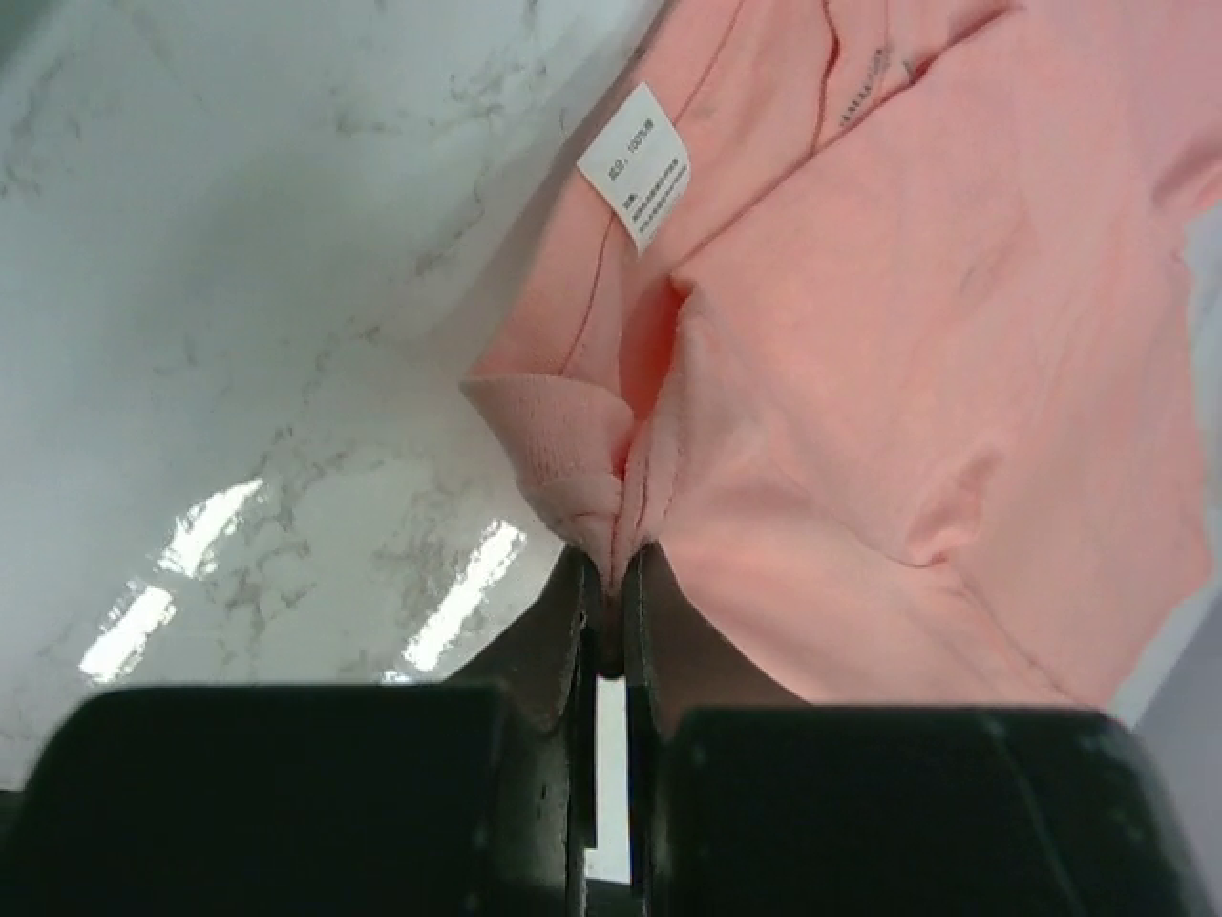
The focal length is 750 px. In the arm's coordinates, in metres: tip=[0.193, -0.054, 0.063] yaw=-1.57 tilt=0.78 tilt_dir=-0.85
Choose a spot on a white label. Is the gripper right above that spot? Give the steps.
White label: pixel (634, 163)
Where the gripper would land: (483, 465)
Offset right in the picture ≈ 0.039 m
Offset up in the picture ≈ 0.072 m
Picture right, in the arm's axes = (cos(yaw), sin(yaw)) = (cos(-1.57), sin(-1.57)) = (0.001, -1.000)
Picture up, in the arm's axes = (-sin(yaw), cos(yaw)) = (1.000, 0.001)
Move = offset right · picture right + offset up · picture up = 0.039 · (0.001, -1.000) + 0.072 · (1.000, 0.001) = (0.072, -0.039) m
Target = tip + move = (0.193, -0.054) + (0.072, -0.039) = (0.265, -0.093) m
Distance to move = √(0.072² + (-0.039)²) = 0.082 m
Lined up (within 0.02 m)? 0.082 ≥ 0.02, so no
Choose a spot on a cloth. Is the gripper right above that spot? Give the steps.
Cloth: pixel (881, 386)
Where the gripper would land: (483, 465)
Offset right in the picture ≈ 0.149 m
Offset up in the picture ≈ -0.004 m
Picture right, in the arm's axes = (cos(yaw), sin(yaw)) = (cos(-1.57), sin(-1.57)) = (0.001, -1.000)
Picture up, in the arm's axes = (-sin(yaw), cos(yaw)) = (1.000, 0.001)
Move = offset right · picture right + offset up · picture up = 0.149 · (0.001, -1.000) + (-0.004) · (1.000, 0.001) = (-0.004, -0.149) m
Target = tip + move = (0.193, -0.054) + (-0.004, -0.149) = (0.189, -0.203) m
Distance to move = √((-0.004)² + (-0.149)²) = 0.149 m
Lined up (within 0.02 m)? 0.149 ≥ 0.02, so no
